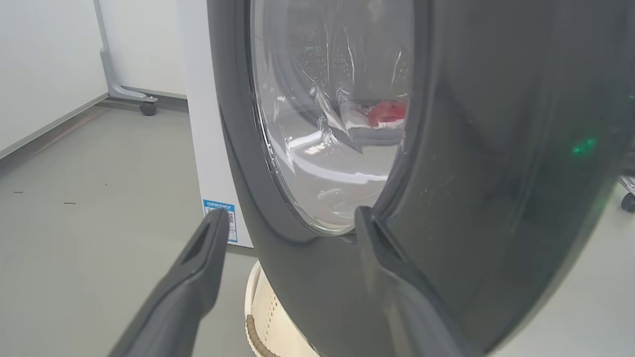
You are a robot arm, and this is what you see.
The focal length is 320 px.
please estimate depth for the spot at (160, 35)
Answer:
about 37.1 in
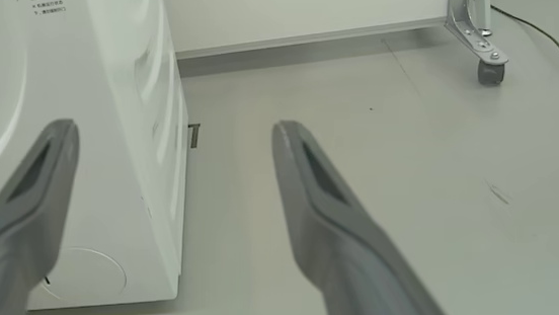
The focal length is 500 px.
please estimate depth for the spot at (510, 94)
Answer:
about 39.9 in
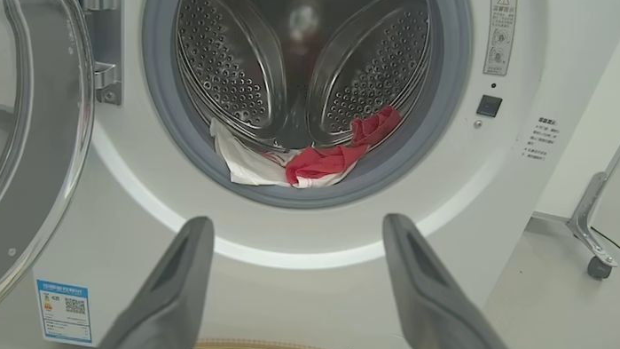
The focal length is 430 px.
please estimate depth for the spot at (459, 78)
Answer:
about 16.9 in
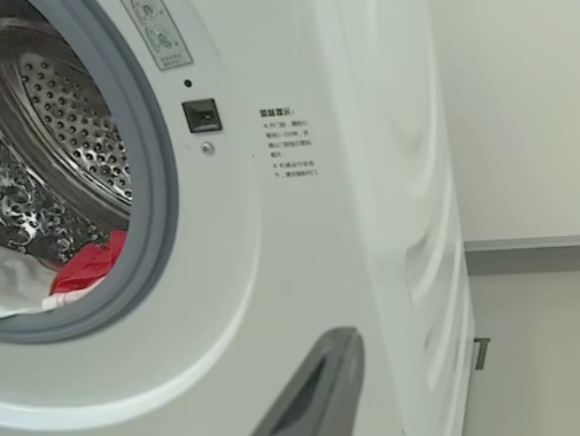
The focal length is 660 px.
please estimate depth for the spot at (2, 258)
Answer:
about 26.9 in
